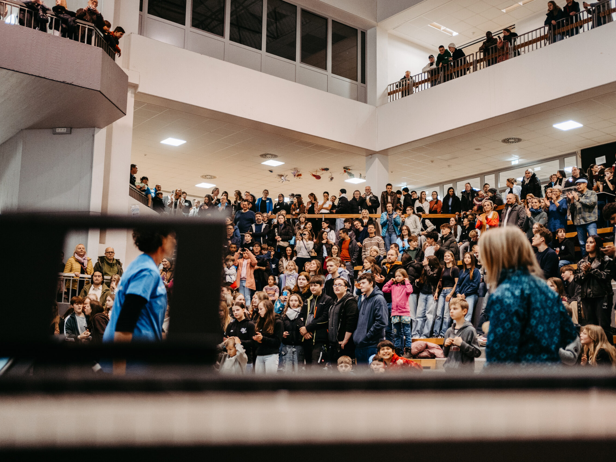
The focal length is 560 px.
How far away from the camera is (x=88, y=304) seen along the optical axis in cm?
100

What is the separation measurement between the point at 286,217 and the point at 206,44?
227 inches

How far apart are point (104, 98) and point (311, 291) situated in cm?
611

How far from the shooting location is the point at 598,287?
22.0 ft

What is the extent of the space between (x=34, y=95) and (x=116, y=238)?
11219 millimetres

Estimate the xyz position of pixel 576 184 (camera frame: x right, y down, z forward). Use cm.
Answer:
(459, -79, 955)

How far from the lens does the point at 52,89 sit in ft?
34.3

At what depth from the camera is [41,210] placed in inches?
29.3

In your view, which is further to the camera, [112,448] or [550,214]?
[550,214]

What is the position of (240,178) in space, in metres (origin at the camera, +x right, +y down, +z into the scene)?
(-2.45, -1.91, 20.69)

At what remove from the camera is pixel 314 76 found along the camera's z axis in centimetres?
1753

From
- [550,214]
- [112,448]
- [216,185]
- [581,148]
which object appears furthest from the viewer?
[216,185]

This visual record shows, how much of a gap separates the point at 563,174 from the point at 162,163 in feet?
41.5

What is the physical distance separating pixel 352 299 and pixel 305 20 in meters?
12.9

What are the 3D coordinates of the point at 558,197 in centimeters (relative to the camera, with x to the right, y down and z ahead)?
(435, -59, 969)

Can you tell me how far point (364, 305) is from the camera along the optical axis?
6.96 metres

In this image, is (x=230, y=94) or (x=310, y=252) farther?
(x=230, y=94)

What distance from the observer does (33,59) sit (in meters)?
9.89

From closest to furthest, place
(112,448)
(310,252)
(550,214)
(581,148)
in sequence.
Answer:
1. (112,448)
2. (550,214)
3. (310,252)
4. (581,148)

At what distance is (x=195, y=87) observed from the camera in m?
14.3

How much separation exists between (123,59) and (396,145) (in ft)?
26.6

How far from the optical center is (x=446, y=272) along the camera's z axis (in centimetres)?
875

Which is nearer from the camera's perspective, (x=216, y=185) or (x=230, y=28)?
(x=230, y=28)
